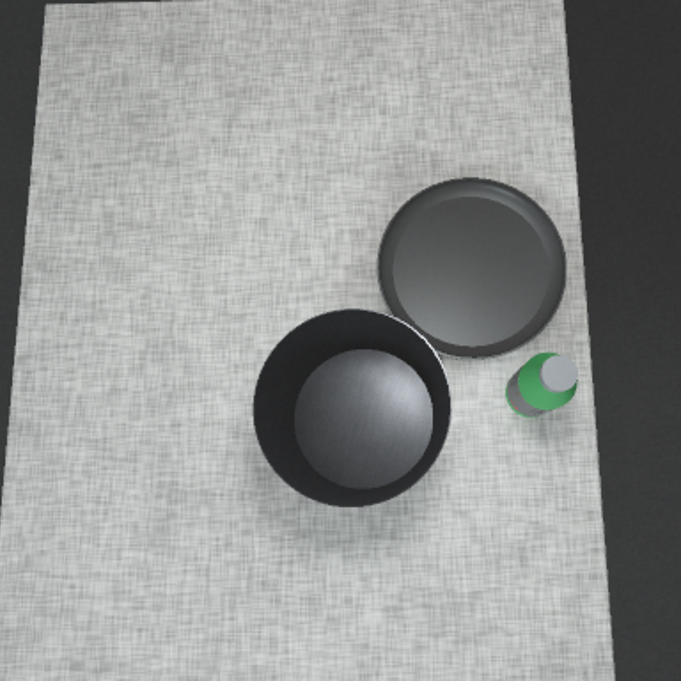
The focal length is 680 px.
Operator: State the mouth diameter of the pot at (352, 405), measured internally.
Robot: ~16.5 cm
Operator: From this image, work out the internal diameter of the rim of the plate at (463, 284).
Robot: ~19.6 cm
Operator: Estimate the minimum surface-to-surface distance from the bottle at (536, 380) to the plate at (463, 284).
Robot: ~1.9 cm
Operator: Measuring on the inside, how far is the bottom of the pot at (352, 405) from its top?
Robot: ~13.3 cm
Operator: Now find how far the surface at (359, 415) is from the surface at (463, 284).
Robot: ~17.8 cm
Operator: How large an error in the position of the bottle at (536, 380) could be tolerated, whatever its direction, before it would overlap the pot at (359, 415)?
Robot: ~6.6 cm
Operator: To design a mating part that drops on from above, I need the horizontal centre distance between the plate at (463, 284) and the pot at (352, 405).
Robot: ~19.5 cm
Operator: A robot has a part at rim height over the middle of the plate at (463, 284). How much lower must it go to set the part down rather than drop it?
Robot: ~1.3 cm
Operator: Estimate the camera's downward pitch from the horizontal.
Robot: ~77°
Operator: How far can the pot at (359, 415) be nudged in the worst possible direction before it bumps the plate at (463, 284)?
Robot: ~1.9 cm
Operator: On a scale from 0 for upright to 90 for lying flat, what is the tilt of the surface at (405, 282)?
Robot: ~90°
